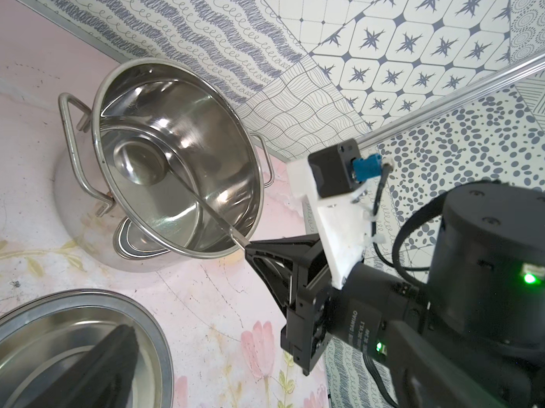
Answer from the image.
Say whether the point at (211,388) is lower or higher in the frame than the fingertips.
Lower.
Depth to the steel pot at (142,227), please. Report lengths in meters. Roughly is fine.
0.26 meters.
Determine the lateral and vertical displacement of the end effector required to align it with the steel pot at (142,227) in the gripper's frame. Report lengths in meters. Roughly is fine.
0.12 meters left / 0.06 meters down.
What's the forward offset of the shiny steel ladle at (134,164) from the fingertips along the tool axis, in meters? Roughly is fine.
0.27 meters.
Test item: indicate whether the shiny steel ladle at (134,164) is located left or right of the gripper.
Left.
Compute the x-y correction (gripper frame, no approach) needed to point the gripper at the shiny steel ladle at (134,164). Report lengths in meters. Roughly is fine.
0.17 meters left / 0.05 meters down.
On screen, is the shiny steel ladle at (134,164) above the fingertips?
Yes.
